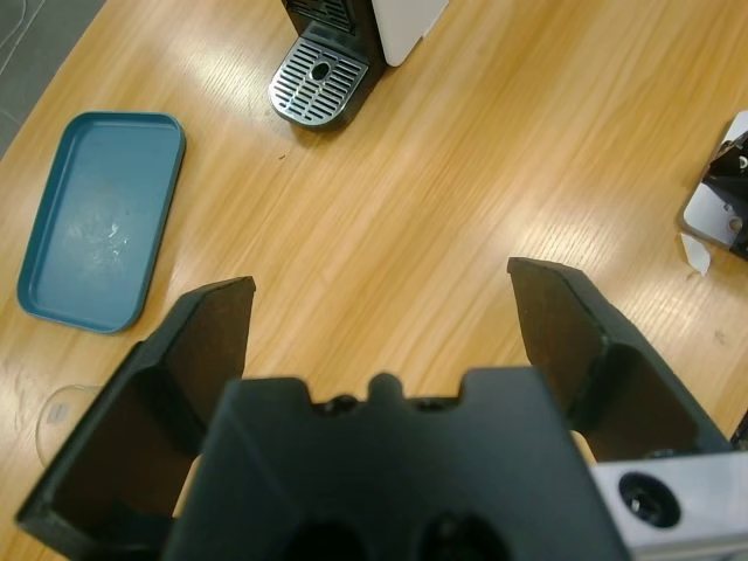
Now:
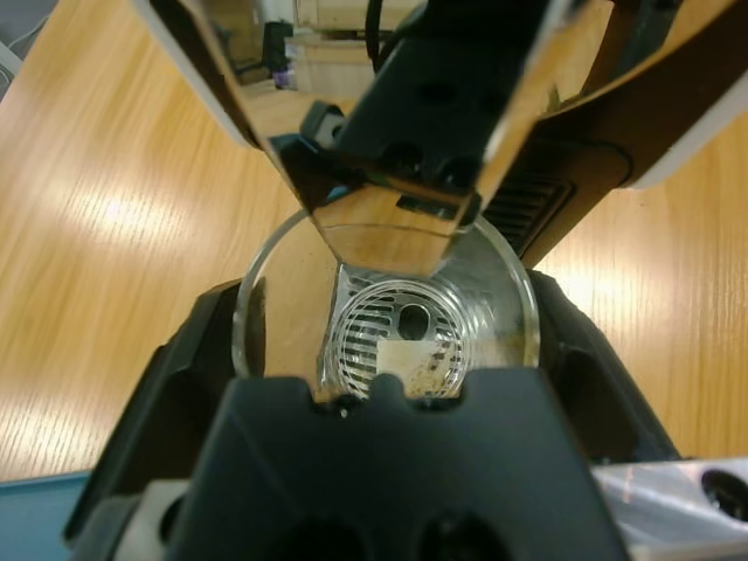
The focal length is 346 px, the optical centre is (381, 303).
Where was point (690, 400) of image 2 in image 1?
[444, 157]
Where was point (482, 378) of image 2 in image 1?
on the gripper
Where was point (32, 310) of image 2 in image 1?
[155, 41]
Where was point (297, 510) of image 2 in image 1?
on the gripper
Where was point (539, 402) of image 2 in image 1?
on the gripper
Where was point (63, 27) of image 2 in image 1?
out of view
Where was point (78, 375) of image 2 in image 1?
[168, 77]
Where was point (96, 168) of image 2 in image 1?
out of view
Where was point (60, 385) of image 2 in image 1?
[158, 79]
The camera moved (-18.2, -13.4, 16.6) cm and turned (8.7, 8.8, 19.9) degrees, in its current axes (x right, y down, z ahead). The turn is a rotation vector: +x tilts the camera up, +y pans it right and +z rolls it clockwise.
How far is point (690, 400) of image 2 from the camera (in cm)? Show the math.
In image 1: (444, 157)
Lens distortion: small
With the camera's turn undone = (444, 157) rotated by (-8.7, -8.8, -19.9) degrees = (348, 212)
Parallax in x = 348 - 690 = -342 px
Pixels from centre = 348 - 381 = -33 px
Depth = (focal length * move right - pixels from centre * move ahead) / parallax = (346 * (-18.2) - (-33) * 16.6) / (-342) = (-6297.2 - (-547.8)) / (-342) = -5749.4 / (-342) = 16.8 cm
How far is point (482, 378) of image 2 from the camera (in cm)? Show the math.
In image 1: it moves with the camera, so can't triangulate
Estimated depth ~ 5.5 cm
